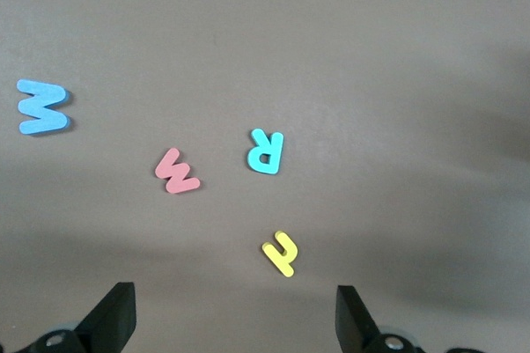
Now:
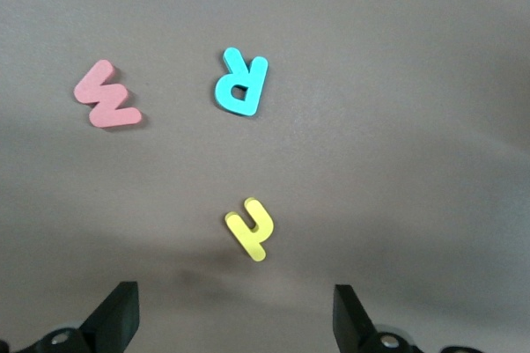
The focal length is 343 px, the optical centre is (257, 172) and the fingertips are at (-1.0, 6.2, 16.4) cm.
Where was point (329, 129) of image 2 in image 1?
[331, 176]
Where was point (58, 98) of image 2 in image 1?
[143, 175]
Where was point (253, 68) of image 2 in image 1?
[273, 140]
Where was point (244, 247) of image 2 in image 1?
[277, 267]
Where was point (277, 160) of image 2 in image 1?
[296, 202]
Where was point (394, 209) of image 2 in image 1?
[388, 228]
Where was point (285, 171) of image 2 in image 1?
[302, 209]
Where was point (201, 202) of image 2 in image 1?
[244, 237]
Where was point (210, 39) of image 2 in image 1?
[241, 123]
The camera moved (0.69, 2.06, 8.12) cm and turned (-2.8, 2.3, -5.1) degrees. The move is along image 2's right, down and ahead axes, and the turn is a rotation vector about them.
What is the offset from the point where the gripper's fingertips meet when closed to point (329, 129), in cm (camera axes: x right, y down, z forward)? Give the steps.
Same point in image 1: (331, 176)
Lens distortion: small
Without the rotation = (331, 176) rotated by (2.8, -2.3, 5.1) degrees = (317, 165)
Disparity in y = 165 - 129 = 36 px
Pixels from centre = 165 - 172 = -7 px
Depth = (focal length * move down - pixels from centre * move ahead) / disparity = (343 * 2.06 - (-7) * 8.12) / 36 = (706.58 - (-56.84)) / 36 = 763.42 / 36 = 21.2 cm
Right of the camera = (x - centre x) * depth / focal length = (329 - 257) * 21.2 / 343 = 4.5 cm
Down from the camera = (y - centre y) * depth / focal length = (129 - 172) * 21.2 / 343 = -2.7 cm
Offset = (right, down, depth) - fingertips = (4.5, -2.7, 21.2) - (-1.0, 6.2, 16.4) = (5.5, -8.9, 4.8) cm
Is that point where the fingertips would close? no
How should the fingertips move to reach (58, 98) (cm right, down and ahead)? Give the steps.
Same point in image 1: (143, 175)
Lens distortion: small
Without the rotation = (143, 175) rotated by (2.8, -2.3, 5.1) degrees = (128, 147)
Disparity in x = 128 - 58 = 70 px
Pixels from centre = 128 - 257 = -129 px
Depth = (focal length * move right - pixels from centre * move ahead) / disparity = (343 * 0.69 - (-129) * 8.12) / 70 = (236.67 - (-1047.48)) / 70 = 1284.15 / 70 = 18.3 cm
Right of the camera ≈ -10.7 cm
Down from the camera ≈ -4.1 cm
Offset = (right, down, depth) - fingertips = (-10.7, -4.1, 18.3) - (-1.0, 6.2, 16.4) = (-9.7, -10.3, 1.9) cm
Is that point where the fingertips would close? no
